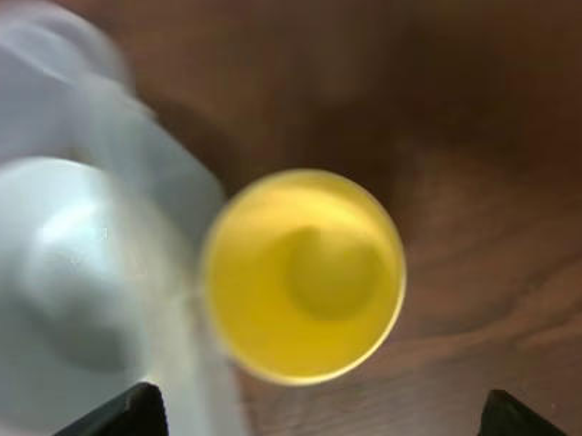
Edge to edge, how wide is the yellow cup?

7.3 centimeters

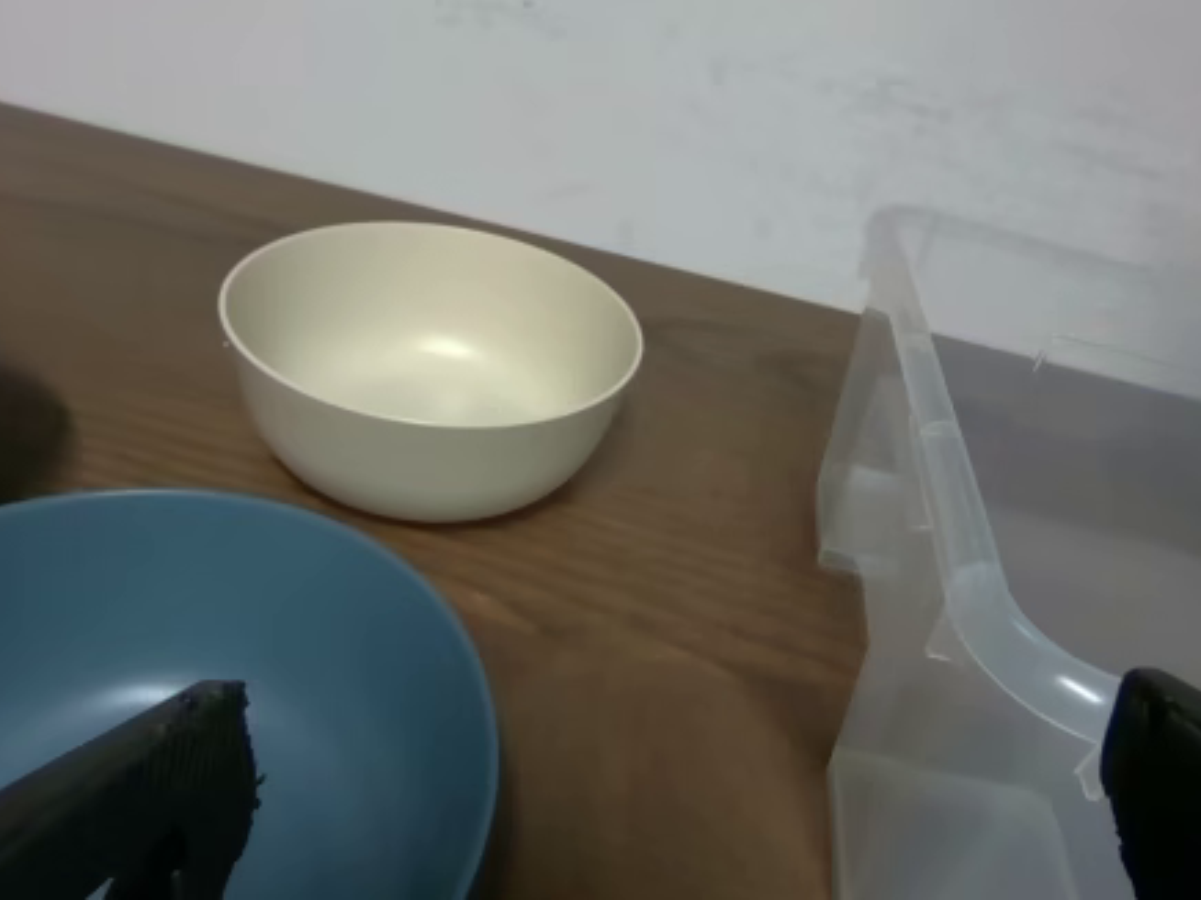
Edge to edge, how wide is the cream bowl seen at column 439, row 350?

15.0 centimeters

